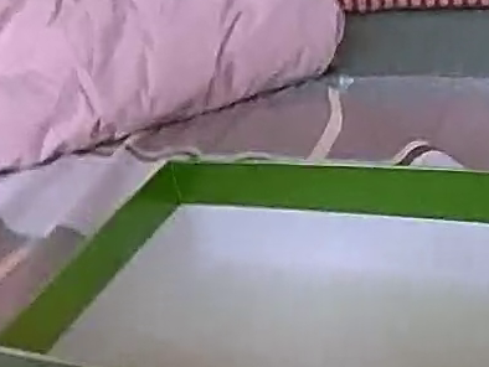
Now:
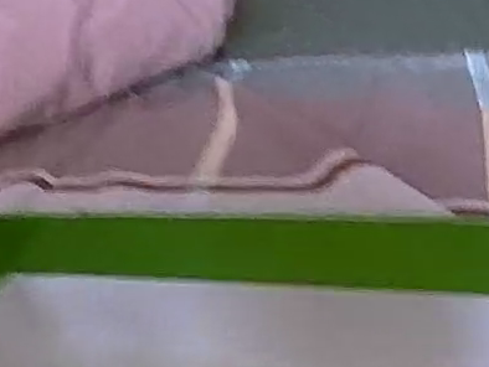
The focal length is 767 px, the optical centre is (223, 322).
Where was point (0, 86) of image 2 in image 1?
[161, 83]
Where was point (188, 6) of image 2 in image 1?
[307, 32]
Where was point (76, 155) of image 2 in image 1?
[218, 139]
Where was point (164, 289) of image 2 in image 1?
[290, 216]
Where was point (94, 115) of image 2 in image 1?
[232, 111]
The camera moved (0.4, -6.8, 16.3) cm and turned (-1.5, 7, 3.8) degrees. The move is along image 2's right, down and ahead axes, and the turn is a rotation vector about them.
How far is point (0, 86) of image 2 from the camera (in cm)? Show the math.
In image 1: (161, 83)
Lens distortion: too large to triangulate
Estimated depth ≈ 53.5 cm
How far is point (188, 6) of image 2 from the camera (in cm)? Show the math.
In image 1: (307, 32)
Lens distortion: too large to triangulate
Estimated depth ≈ 58.1 cm
